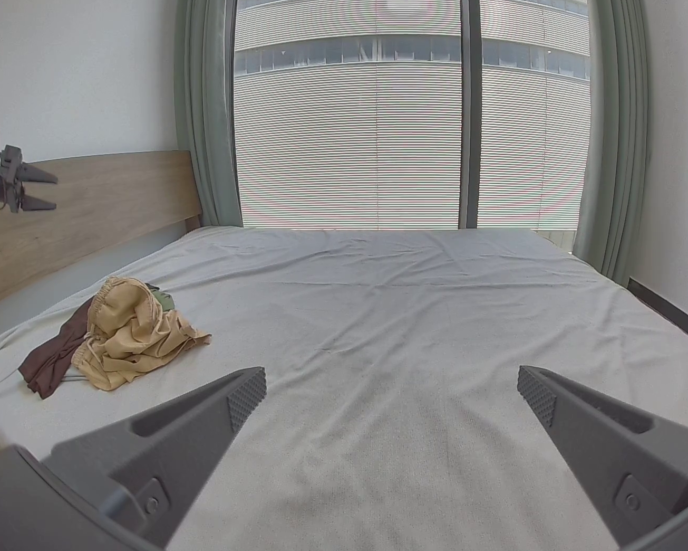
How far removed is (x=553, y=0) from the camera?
30.15 inches

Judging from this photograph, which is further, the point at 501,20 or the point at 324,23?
the point at 324,23

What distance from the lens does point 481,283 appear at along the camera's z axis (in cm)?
77.3

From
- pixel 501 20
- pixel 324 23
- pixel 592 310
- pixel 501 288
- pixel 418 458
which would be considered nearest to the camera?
pixel 418 458

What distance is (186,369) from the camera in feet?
1.776

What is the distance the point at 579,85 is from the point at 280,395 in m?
1.927

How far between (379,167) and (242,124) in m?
0.881

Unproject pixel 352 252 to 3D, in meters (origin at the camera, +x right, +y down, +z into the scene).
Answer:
(0.035, -0.092, 1.110)

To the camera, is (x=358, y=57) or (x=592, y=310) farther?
(x=358, y=57)

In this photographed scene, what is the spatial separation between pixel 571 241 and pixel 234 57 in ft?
7.788

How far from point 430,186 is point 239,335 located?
4.133 ft

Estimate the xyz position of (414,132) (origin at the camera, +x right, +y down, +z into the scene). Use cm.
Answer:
(37.6, -78.5, 133.9)

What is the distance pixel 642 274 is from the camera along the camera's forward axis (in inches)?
39.42

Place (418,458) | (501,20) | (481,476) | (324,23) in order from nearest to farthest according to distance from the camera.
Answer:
(481,476) → (418,458) → (501,20) → (324,23)

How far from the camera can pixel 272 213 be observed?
1.640 metres

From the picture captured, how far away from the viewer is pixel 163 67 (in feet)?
3.841

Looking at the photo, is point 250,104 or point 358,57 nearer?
point 358,57

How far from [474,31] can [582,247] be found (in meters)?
1.350

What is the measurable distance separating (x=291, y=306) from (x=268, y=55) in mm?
1497

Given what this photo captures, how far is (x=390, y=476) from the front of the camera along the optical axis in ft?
1.057

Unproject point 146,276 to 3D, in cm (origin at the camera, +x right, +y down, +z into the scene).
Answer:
(-75.8, 2.7, 95.8)

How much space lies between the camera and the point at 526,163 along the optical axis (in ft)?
3.910

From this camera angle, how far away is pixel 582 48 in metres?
0.828
